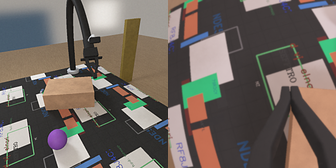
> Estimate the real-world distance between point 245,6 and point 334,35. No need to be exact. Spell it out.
Twenty-five centimetres.
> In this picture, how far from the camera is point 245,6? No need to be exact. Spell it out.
Thirty-eight centimetres.
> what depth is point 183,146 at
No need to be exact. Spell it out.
Thirty centimetres.
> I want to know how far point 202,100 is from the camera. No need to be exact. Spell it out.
Thirty-two centimetres.
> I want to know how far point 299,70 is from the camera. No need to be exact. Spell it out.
Thirty centimetres.
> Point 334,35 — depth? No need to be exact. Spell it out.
Thirty-one centimetres.
